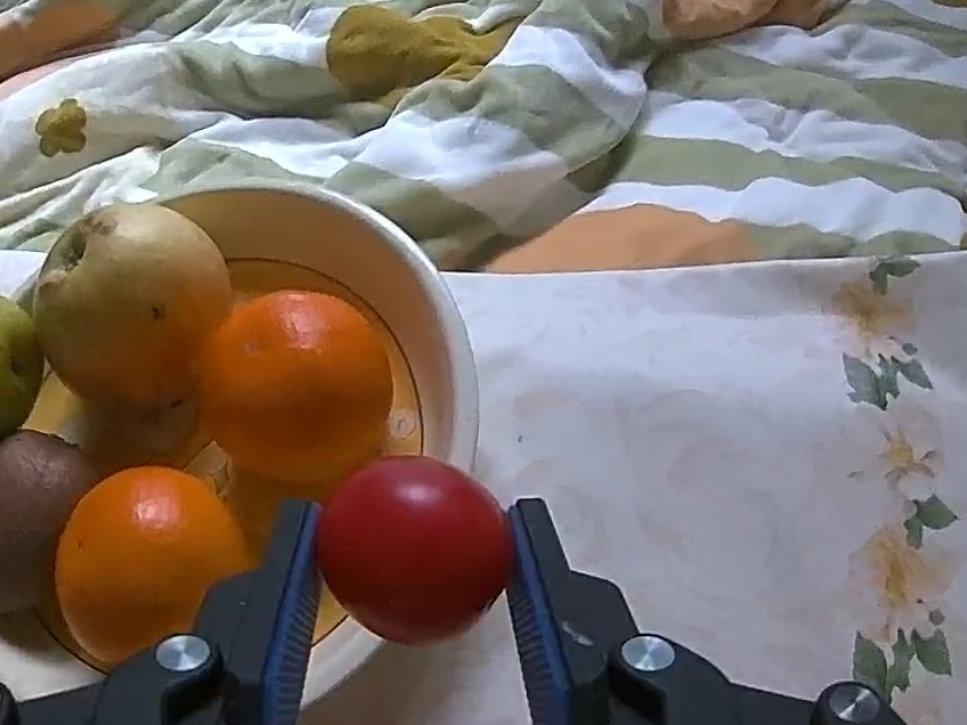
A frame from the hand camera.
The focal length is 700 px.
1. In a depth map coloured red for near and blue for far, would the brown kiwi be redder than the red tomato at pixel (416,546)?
no
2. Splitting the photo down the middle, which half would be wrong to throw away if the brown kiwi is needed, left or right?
left
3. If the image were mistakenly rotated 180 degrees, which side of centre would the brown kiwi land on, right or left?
right
